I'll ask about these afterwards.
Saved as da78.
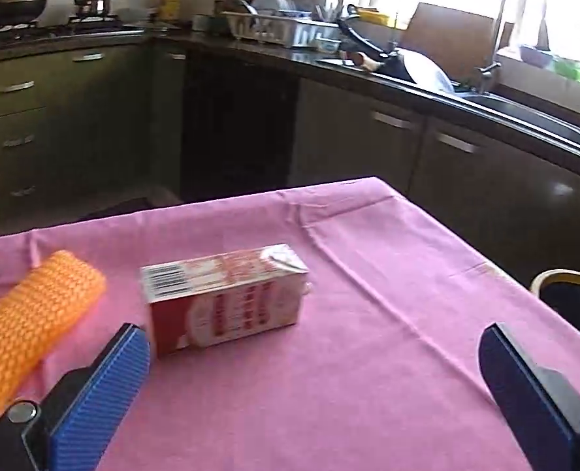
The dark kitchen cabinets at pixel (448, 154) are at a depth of 86 cm.
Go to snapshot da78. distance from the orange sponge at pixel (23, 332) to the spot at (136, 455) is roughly 11 cm
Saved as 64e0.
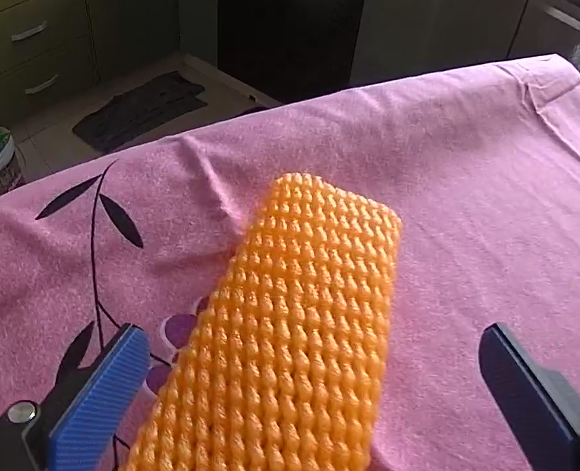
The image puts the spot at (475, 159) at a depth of 23 cm.
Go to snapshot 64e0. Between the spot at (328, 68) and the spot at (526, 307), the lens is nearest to the spot at (526, 307).
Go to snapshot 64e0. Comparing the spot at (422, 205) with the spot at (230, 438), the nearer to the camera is the spot at (230, 438).
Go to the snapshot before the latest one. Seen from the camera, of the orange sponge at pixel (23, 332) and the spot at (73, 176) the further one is the spot at (73, 176).
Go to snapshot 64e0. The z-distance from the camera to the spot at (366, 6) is 91 cm.
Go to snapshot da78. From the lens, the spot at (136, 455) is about 19 cm away.
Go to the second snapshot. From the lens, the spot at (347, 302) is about 13 cm away.
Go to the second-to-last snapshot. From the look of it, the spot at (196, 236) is 36 cm from the camera.
